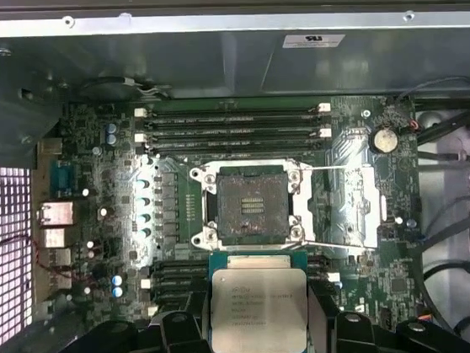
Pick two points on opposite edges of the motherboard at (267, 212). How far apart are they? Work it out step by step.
Actual span ≈ 30.4 cm
Edge pixels: (44, 212), (419, 212)
Span in pixels = 419 - 44 = 375 px
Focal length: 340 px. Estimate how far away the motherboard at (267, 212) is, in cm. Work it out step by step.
Distance from the camera = focal length × actual span / span in pixels = 340 × 30.4 / 375 = 27.6 cm
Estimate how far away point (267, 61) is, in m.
0.20
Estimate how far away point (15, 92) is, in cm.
18.6
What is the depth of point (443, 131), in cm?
29.3
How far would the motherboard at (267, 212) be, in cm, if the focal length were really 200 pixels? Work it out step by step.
Distance from the camera = focal length × actual span / span in pixels = 200 × 30.4 / 375 = 16.2 cm
